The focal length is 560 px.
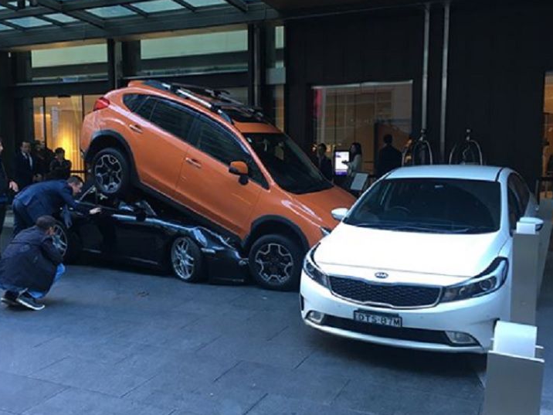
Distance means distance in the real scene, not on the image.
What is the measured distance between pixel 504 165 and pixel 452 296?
7657mm

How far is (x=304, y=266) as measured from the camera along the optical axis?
5.20 metres

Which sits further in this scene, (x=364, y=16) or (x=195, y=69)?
(x=195, y=69)

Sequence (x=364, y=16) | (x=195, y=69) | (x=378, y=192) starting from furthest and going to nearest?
(x=195, y=69)
(x=364, y=16)
(x=378, y=192)

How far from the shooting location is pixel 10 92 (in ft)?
54.9

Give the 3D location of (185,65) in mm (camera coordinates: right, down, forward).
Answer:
(-2358, -3691, 14330)

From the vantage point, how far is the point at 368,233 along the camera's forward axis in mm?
5311

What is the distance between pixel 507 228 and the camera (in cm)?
518

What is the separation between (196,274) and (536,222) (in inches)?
177

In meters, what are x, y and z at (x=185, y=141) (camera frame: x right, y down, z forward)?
(-1.30, -0.95, 7.89)

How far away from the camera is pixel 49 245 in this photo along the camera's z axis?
621 centimetres

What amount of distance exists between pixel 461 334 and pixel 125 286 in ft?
15.2

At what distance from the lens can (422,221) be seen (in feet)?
18.0

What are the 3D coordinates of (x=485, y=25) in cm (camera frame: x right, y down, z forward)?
(414, -362, 1105)

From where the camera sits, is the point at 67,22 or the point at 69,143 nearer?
the point at 67,22

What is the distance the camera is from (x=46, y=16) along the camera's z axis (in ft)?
44.2

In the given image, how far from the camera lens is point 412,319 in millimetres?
4336

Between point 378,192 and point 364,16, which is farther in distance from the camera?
point 364,16

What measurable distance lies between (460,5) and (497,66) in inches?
56.0

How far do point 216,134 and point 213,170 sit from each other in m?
0.53

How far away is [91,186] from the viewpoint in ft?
28.0

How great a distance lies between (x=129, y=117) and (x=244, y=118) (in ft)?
5.69

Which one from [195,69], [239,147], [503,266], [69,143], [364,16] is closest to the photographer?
[503,266]
